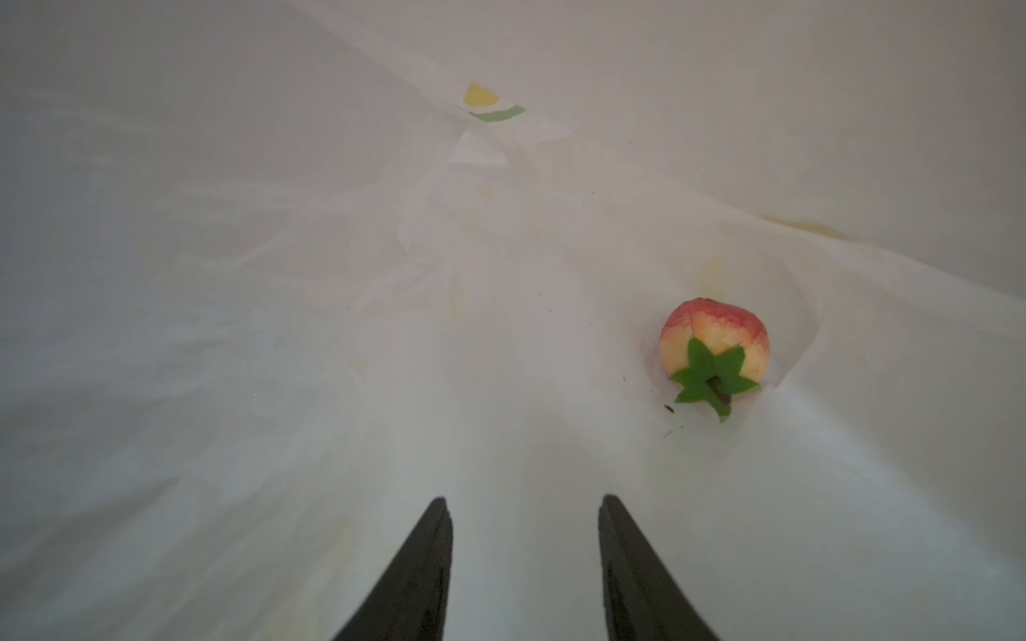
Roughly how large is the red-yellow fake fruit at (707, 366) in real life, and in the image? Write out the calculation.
Real size ≈ 5.4 cm
Opposite edges: (695, 402), (731, 305)
Apparent size = √((731 − 695)² + (402 − 305)²) = 103 px
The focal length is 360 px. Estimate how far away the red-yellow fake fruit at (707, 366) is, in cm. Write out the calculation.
Distance = focal length × real size ÷ apparent size = 360 × 5.4 ÷ 103 = 18.9 cm
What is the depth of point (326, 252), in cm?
29.4
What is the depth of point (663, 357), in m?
0.21
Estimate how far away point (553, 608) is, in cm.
14.8
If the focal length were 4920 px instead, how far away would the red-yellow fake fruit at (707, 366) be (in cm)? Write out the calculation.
Distance = focal length × real size ÷ apparent size = 4920 × 5.4 ÷ 103 = 257.9 cm
